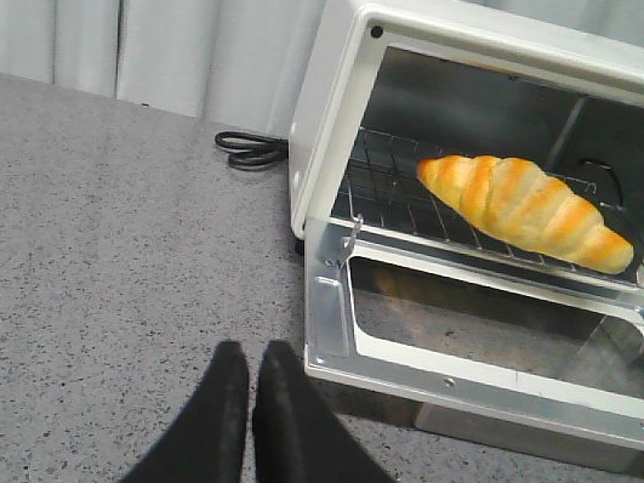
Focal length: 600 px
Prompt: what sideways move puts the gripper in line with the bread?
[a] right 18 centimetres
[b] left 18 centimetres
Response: [a] right 18 centimetres

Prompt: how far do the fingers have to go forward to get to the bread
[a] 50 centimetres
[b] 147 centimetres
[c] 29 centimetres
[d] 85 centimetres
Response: [c] 29 centimetres

